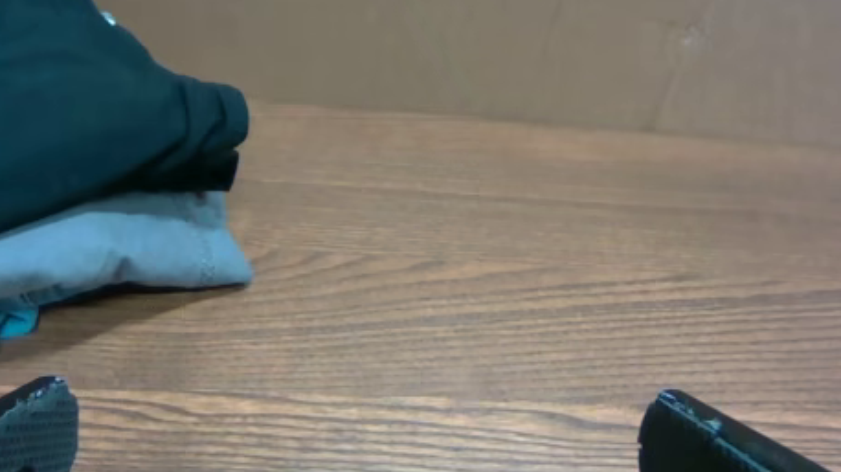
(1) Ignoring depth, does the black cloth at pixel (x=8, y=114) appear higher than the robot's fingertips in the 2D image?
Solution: yes
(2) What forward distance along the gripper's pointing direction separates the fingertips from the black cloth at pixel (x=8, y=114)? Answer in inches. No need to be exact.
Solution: about 8 inches
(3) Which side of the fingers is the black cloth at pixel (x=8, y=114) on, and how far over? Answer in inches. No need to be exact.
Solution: left: 7 inches
